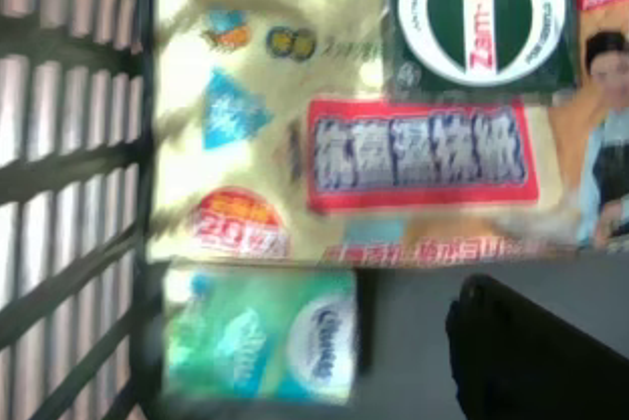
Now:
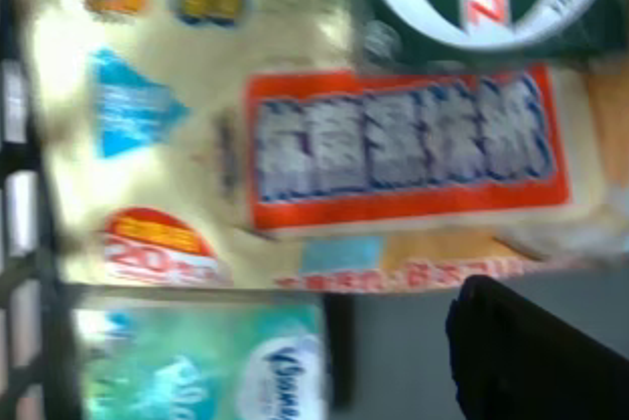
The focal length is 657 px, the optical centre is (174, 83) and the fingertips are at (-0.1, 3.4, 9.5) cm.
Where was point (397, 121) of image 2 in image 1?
[416, 137]
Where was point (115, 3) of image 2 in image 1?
[228, 37]
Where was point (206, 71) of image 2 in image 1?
[285, 92]
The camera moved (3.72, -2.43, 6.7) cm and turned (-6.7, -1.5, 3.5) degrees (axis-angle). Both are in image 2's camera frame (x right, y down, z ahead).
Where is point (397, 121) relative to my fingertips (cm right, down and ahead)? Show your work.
In image 1: (416, 137)
Lens distortion: small
With the camera's turn undone = (416, 137) rotated by (6.7, 1.5, -3.5) degrees = (436, 45)
Disparity in y = 45 - 121 = -76 px
Pixels from centre = 45 - 83 = -38 px
Depth = (focal length * move down - pixels from centre * move ahead) / disparity = (657 * (-2.43) - (-38) * 6.7) / (-76) = (-1596.51 - (-254.6)) / (-76) = -1341.91 / (-76) = 17.7 cm
Right of the camera = (x - centre x) * depth / focal length = (397 - 174) * 17.7 / 657 = 6.0 cm
Down from the camera = (y - centre y) * depth / focal length = (121 - 83) * 17.7 / 657 = 1.0 cm
From the fingertips = (right, down, depth) - fingertips = (6.0, 1.0, 17.7) - (-0.1, 3.4, 9.5) = (6.1, -2.4, 8.2) cm
Between the fingers? no
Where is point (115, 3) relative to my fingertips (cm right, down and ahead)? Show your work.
In image 1: (228, 37)
Lens distortion: small
With the camera's turn undone = (228, 37) rotated by (6.7, 1.5, -3.5) degrees = (241, -45)
Disparity in x = 241 - 115 = 126 px
Pixels from centre = 241 - 174 = 67 px
Depth = (focal length * move right - pixels from centre * move ahead) / disparity = (657 * 3.72 - 67 * 6.7) / 126 = (2444.04 - 448.9) / 126 = 1995.14 / 126 = 15.8 cm
Right of the camera = (x - centre x) * depth / focal length = (115 - 174) * 15.8 / 657 = -1.4 cm
Down from the camera = (y - centre y) * depth / focal length = (3 - 83) * 15.8 / 657 = -1.9 cm
From the fingertips = (right, down, depth) - fingertips = (-1.4, -1.9, 15.8) - (-0.1, 3.4, 9.5) = (-1.3, -5.3, 6.3) cm
Between the fingers? no
